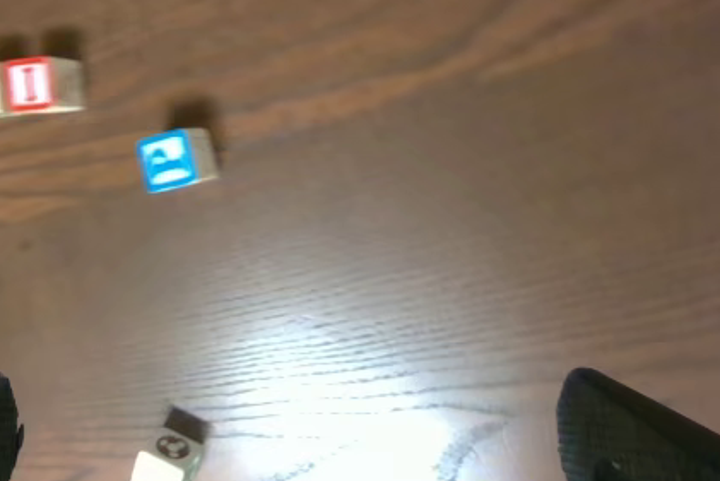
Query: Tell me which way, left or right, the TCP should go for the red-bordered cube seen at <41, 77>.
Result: left
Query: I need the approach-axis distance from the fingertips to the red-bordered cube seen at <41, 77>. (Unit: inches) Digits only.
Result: 9.6
